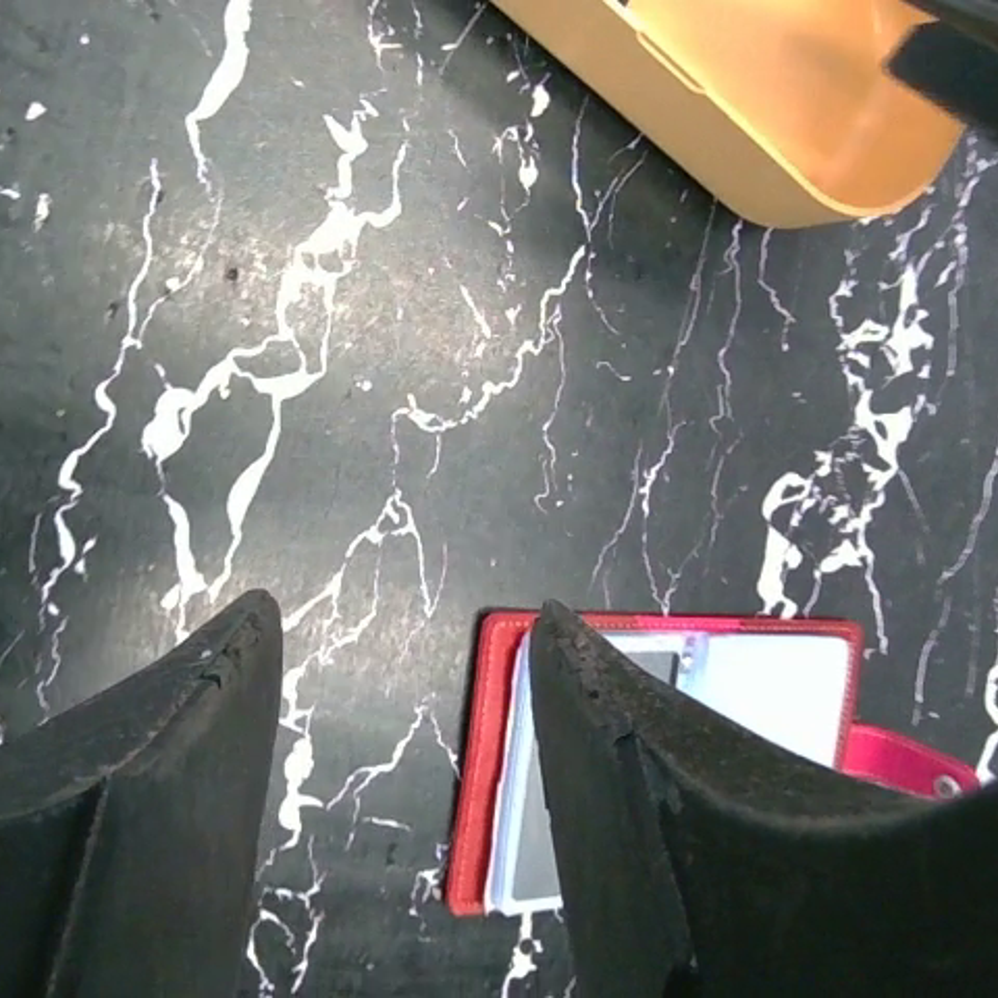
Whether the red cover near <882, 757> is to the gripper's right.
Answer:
yes
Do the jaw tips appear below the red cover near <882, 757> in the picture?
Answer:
no
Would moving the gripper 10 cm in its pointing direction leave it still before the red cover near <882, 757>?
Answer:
no
